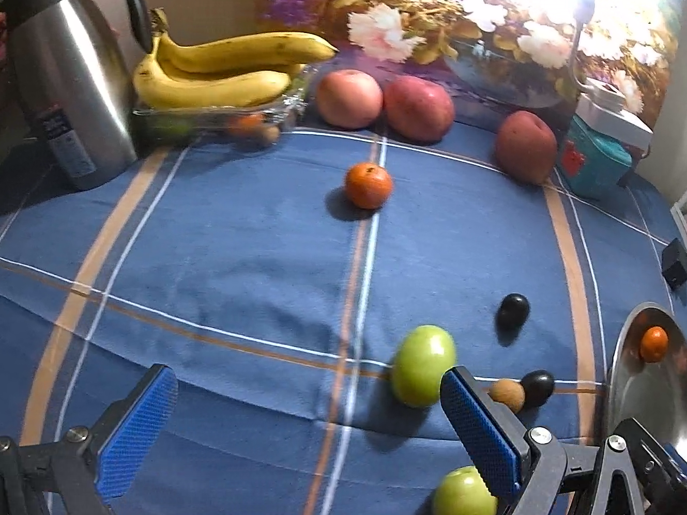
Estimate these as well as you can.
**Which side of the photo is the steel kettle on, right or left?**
left

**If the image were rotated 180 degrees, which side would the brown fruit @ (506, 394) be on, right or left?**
left

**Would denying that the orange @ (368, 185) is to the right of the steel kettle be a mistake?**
yes

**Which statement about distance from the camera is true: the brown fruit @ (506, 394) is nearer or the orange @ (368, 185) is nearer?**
the brown fruit is nearer

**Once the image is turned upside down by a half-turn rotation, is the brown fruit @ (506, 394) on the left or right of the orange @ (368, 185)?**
left

